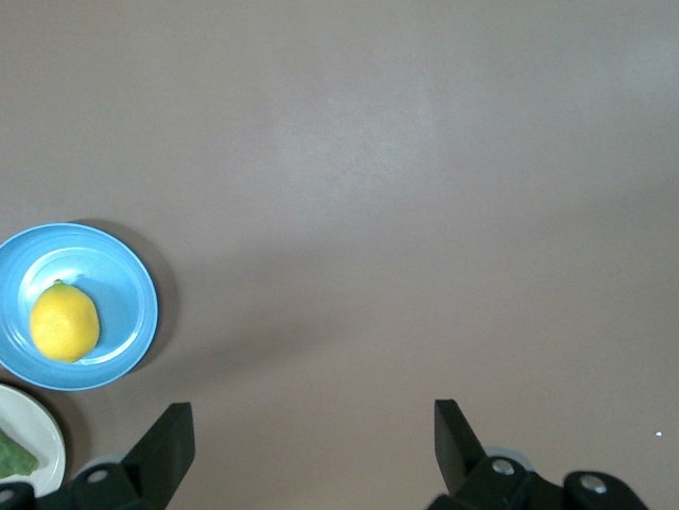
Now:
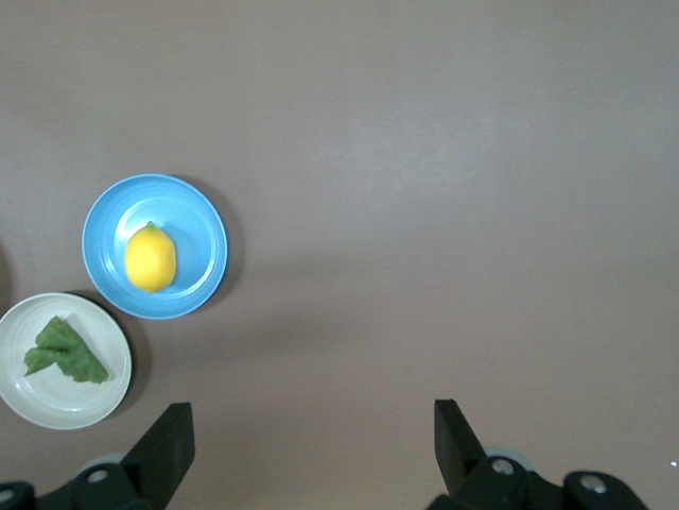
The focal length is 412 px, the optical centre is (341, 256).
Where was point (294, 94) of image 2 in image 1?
[205, 107]
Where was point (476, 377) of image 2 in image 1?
[454, 385]
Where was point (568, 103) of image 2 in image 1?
[505, 81]
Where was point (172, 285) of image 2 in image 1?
[98, 346]
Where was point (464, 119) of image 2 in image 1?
[399, 112]
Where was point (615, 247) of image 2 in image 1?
[574, 225]
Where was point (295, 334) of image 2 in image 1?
[251, 374]
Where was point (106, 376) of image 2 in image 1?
[36, 464]
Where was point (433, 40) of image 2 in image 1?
[352, 29]
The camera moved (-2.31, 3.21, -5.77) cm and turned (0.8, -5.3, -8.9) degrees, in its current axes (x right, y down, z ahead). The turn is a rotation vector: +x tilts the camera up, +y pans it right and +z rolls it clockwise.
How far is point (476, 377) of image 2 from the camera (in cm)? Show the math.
Same point in image 1: (454, 385)
Lens distortion: small
Without the rotation = (454, 385) rotated by (-0.8, 5.3, 8.9) degrees = (474, 415)
Disparity in y = 415 − 377 = 38 px
Pixels from centre = 415 − 256 = 159 px
Depth = (focal length × move down − pixels from centre × move ahead) ÷ disparity = (412 × 3.21 − 159 × (-5.77)) ÷ 38 = (1322.52 − (-917.43)) ÷ 38 = 2239.95 ÷ 38 = 58.9 cm
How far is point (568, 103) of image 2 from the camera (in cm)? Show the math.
Same point in image 1: (505, 81)
Lens distortion: small
Without the rotation = (505, 81) rotated by (-0.8, 5.3, 8.9) degrees = (576, 111)
Disparity in x = 576 − 568 = 8 px, too small to triangulate
Depth by eye ≈ 55.4 cm
